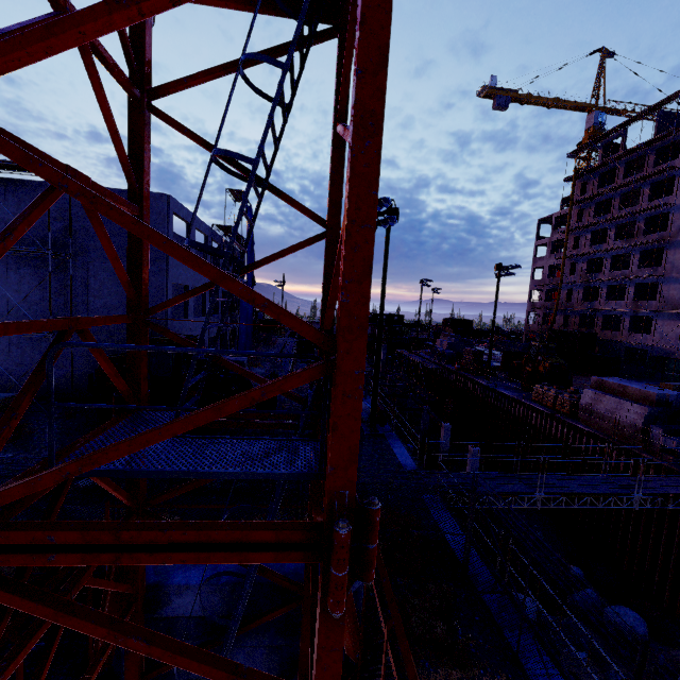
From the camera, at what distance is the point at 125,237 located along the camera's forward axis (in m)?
18.5

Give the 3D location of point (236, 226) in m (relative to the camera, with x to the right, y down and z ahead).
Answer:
(-1.03, -1.13, 3.38)

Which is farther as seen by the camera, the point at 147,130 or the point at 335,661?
the point at 147,130

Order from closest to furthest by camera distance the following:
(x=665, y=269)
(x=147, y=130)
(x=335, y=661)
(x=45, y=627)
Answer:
(x=335, y=661) → (x=45, y=627) → (x=147, y=130) → (x=665, y=269)

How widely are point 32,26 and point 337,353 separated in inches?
123

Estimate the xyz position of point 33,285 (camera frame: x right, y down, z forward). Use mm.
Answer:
(-16510, -2947, 18312)

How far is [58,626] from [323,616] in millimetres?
2648

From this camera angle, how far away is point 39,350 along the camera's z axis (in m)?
18.7

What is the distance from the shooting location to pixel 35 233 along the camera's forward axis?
59.3 feet

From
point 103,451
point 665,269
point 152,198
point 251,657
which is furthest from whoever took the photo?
point 665,269

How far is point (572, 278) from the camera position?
52.8m

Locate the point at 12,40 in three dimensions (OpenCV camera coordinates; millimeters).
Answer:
(-1673, -1527, 1735)

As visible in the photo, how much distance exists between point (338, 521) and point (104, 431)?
2.88 m

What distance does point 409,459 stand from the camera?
14617mm

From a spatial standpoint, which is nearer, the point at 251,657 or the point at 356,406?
the point at 356,406

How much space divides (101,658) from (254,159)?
557 centimetres

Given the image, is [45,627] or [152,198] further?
[152,198]

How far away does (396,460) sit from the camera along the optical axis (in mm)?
14492

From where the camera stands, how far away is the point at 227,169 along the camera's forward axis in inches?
152

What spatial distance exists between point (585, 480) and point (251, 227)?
16.2 meters

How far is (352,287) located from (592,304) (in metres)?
59.3

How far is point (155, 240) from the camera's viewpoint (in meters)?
1.90

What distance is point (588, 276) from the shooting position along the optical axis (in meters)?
49.8
